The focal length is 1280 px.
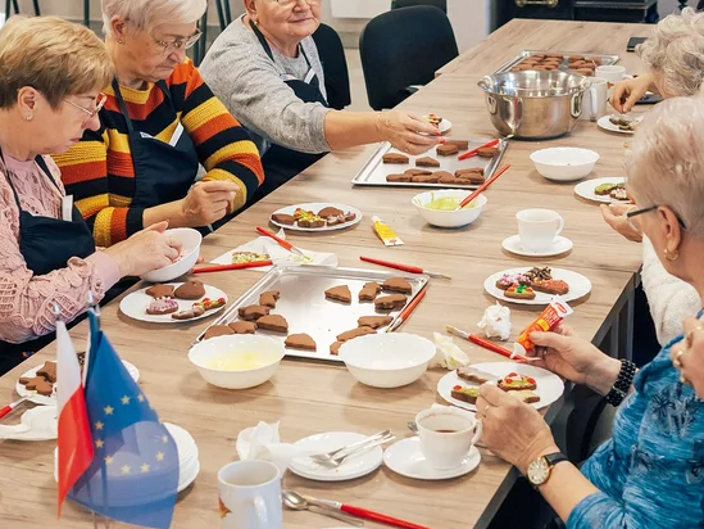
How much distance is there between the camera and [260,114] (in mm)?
3531

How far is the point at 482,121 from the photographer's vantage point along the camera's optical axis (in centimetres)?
385

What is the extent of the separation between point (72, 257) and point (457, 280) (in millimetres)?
793

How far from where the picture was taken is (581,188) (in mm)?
3198

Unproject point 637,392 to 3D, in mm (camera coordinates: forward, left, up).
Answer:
(1846, -415, -185)

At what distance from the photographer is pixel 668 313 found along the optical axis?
2.35 metres

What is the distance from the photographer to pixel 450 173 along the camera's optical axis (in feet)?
10.9

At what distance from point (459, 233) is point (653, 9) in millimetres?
3760

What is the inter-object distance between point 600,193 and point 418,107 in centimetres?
99

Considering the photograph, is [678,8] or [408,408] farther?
[678,8]

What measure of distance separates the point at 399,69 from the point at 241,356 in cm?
270

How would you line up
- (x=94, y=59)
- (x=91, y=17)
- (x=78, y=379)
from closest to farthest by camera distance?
(x=78, y=379)
(x=94, y=59)
(x=91, y=17)

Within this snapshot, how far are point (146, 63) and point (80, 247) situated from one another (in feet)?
1.82

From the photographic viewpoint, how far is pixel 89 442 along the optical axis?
164cm

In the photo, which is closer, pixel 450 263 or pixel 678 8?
pixel 450 263

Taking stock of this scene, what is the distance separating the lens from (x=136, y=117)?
3.16 metres

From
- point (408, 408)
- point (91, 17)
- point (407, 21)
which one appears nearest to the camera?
point (408, 408)

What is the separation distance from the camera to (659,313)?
7.83ft

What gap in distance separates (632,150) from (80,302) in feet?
3.71

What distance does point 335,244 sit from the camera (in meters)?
2.89

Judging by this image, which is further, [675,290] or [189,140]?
[189,140]

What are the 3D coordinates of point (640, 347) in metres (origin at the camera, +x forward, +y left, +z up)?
(3.44, -0.78, -0.22)

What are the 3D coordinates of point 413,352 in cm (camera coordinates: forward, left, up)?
(225, -11, -16)
